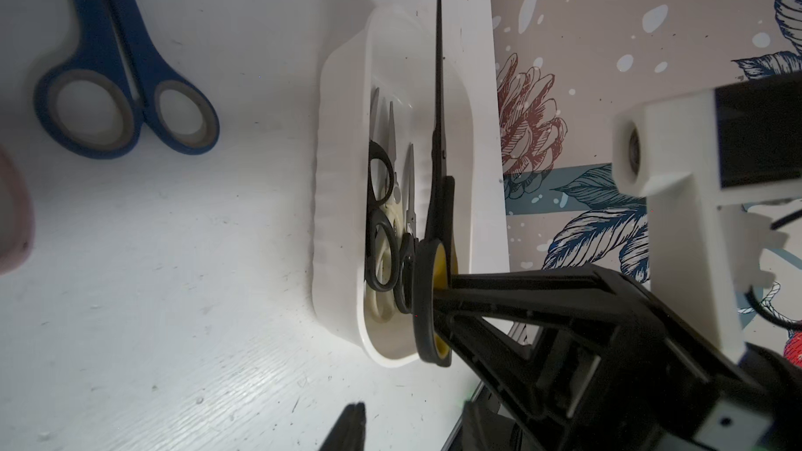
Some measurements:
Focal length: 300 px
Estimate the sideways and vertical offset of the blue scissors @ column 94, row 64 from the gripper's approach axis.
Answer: Shift 14.0 cm to the left and 9.6 cm up.
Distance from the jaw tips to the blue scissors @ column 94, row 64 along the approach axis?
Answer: Estimated 8.6 cm.
